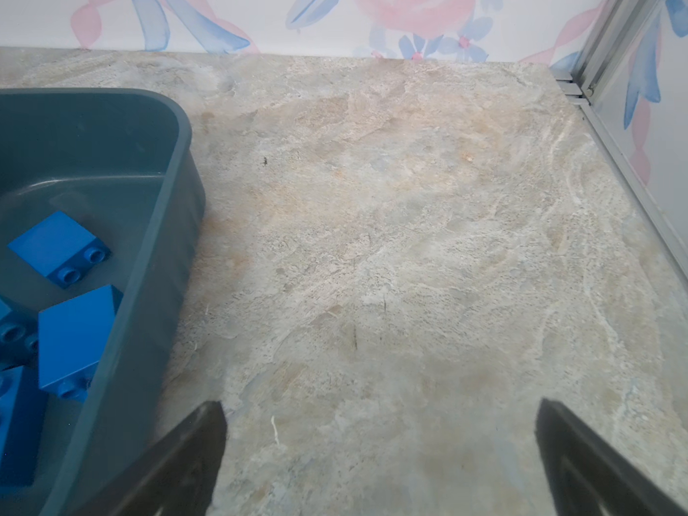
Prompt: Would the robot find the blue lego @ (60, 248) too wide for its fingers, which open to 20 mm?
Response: Yes

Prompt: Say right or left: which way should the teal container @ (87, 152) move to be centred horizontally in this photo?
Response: Right

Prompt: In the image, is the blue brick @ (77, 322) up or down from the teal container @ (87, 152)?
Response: Down

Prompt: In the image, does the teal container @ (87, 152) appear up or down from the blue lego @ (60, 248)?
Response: Up

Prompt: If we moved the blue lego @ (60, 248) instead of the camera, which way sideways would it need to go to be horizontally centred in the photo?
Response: Right

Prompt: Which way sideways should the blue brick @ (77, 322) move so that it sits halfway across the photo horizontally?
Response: Right

